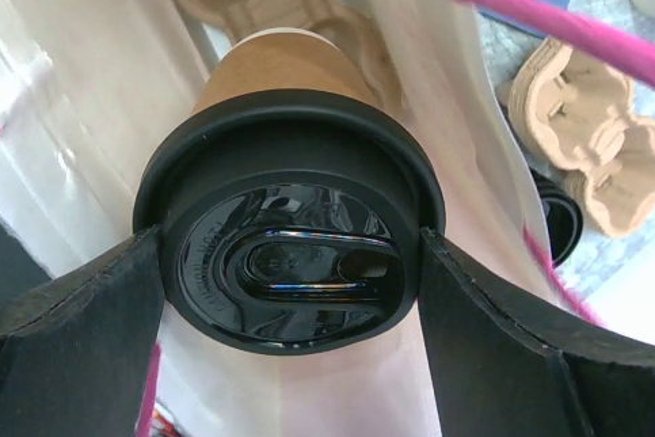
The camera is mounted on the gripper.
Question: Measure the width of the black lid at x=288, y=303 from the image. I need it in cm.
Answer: 8.4 centimeters

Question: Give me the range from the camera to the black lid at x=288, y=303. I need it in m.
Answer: 0.148 meters

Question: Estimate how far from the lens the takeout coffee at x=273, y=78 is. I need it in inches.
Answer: 6.0 inches

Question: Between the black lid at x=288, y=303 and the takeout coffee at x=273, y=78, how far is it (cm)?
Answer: 6.3 centimeters

